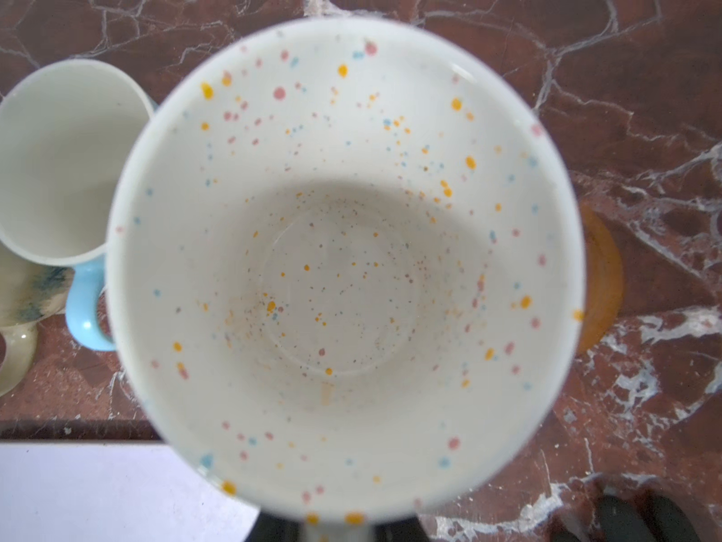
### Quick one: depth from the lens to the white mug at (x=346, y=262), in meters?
0.136 m.

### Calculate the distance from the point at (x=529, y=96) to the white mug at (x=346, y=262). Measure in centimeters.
19.9 cm.

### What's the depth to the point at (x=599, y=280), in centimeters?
21.4 cm.

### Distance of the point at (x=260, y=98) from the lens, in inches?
2.7 in.

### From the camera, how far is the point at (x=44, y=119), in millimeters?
130 mm.

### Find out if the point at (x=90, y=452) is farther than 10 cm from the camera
Yes.

